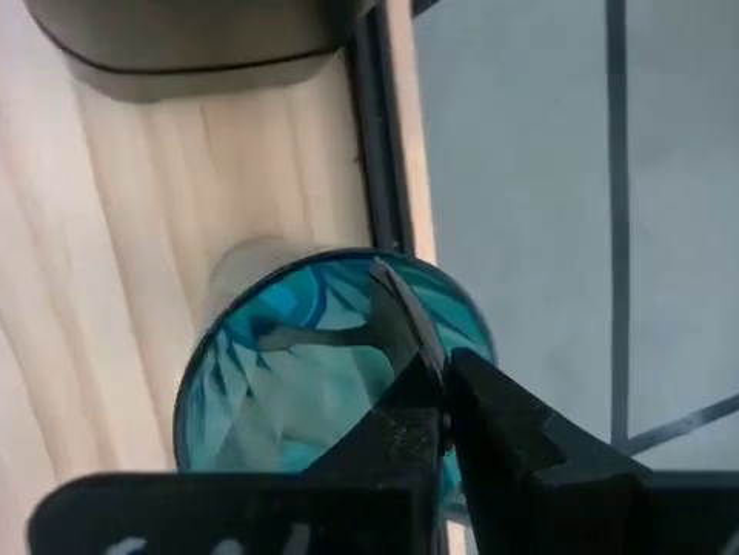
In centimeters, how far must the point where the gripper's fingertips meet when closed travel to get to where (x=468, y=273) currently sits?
113.6

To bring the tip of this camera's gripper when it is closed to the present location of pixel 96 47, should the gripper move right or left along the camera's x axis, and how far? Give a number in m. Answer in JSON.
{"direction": "left", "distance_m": 0.110}

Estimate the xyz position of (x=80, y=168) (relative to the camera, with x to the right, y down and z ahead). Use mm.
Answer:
(-141, -53, 253)

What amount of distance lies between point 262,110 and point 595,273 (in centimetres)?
128.7

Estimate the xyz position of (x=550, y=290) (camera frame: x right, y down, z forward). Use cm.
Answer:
(49.0, 3.6, 131.4)

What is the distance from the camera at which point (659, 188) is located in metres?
1.389

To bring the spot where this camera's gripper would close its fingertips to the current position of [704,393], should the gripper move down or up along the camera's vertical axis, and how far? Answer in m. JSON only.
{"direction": "down", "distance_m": 0.379}

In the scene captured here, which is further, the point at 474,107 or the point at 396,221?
the point at 474,107

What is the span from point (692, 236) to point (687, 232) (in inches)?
1.09

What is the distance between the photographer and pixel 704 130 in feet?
4.631

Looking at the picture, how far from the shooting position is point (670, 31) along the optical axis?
130.9 cm

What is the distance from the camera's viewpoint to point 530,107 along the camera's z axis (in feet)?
3.944

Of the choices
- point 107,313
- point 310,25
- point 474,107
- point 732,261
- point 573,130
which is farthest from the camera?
point 732,261

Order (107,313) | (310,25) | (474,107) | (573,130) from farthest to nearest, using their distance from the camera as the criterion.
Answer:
(573,130)
(474,107)
(107,313)
(310,25)

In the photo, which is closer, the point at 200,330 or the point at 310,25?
the point at 310,25

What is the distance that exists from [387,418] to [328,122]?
0.799 feet

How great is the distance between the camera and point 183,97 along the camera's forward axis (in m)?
0.262

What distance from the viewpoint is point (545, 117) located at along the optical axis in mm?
1220

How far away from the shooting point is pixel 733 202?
1.507m

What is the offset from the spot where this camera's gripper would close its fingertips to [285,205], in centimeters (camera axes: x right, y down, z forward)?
(-6.5, -6.0, 18.1)

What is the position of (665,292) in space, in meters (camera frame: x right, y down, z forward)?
(0.914, 0.045, 1.468)

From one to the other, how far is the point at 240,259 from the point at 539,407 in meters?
0.227

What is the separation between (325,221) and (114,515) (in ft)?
0.873

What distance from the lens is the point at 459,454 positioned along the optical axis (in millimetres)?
90

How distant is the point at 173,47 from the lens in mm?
179

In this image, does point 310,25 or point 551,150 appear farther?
point 551,150

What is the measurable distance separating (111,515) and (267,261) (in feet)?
0.796
